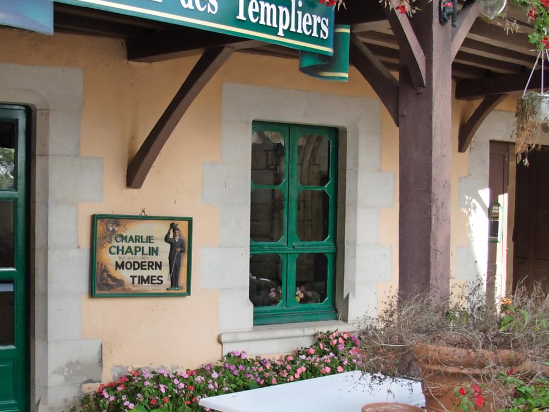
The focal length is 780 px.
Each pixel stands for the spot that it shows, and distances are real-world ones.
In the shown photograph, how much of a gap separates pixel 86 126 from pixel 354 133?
2425 millimetres

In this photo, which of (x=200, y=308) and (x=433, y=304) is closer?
(x=433, y=304)

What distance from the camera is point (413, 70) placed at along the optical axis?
13.7 feet

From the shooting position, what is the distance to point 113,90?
17.4 feet

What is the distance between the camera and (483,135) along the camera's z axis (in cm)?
780

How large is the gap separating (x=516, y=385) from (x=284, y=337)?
3.36m

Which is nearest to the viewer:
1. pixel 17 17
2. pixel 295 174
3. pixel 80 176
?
pixel 17 17

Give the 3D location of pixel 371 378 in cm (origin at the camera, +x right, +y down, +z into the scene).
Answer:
(42, 75, 346)

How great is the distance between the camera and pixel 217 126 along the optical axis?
5800 millimetres

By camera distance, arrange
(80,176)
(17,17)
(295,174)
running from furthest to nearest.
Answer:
(295,174) → (80,176) → (17,17)

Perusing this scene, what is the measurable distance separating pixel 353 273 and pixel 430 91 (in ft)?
8.78

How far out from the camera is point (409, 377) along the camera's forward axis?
143 inches

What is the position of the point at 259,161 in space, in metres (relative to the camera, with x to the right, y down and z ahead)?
(-0.13, -0.35, 6.24)

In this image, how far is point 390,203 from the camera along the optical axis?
6.86 m

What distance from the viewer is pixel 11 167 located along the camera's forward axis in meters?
5.07

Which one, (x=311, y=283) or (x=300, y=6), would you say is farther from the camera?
(x=311, y=283)

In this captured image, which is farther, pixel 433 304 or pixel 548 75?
pixel 548 75

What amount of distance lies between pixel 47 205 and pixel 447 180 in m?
2.49

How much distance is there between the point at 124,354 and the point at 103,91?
1803 millimetres

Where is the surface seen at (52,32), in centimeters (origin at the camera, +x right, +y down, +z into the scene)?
(-85, -67, 296)

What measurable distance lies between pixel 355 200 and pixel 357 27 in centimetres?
229

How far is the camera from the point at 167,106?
5498 mm

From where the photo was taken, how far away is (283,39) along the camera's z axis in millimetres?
3895
